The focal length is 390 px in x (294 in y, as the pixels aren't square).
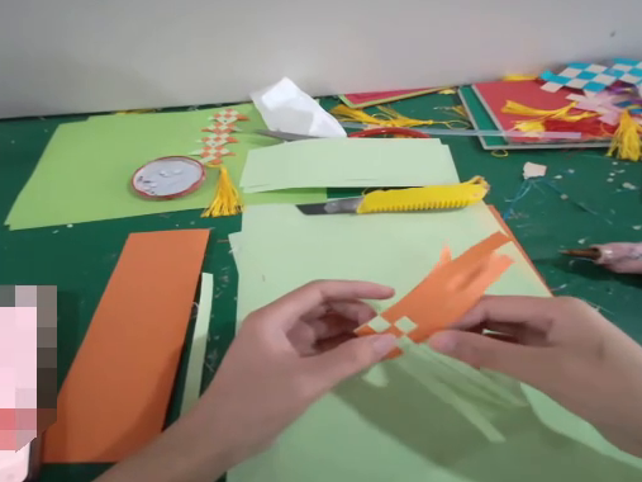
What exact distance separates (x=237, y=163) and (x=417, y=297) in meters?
0.281

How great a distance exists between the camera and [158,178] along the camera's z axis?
391mm

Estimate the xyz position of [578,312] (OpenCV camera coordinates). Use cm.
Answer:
(12.3, 4.4, 19.5)

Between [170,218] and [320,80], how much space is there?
326mm

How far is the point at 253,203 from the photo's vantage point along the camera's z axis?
37.2 centimetres

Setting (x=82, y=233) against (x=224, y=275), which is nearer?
(x=224, y=275)

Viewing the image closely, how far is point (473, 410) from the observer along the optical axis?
0.730 feet

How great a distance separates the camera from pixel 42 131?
0.459 metres

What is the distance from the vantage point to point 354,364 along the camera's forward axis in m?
0.197

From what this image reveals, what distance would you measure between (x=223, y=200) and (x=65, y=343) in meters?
0.192

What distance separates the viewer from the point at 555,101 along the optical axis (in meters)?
0.430

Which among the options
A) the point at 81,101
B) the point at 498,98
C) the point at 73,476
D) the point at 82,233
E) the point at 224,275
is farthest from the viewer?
the point at 81,101

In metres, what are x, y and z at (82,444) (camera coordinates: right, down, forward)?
(-0.142, 0.158, 0.248)

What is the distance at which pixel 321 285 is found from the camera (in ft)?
0.737

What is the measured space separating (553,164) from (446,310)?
0.936ft

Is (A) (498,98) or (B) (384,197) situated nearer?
(B) (384,197)

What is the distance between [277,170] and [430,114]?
214 mm

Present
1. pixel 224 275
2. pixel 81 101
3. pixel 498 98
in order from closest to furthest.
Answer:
pixel 224 275
pixel 498 98
pixel 81 101

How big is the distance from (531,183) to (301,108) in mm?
251

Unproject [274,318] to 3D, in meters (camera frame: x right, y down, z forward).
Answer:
(-0.025, 0.053, 0.216)

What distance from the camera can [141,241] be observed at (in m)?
0.345

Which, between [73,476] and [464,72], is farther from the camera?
[464,72]

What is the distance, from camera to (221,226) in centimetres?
35.5
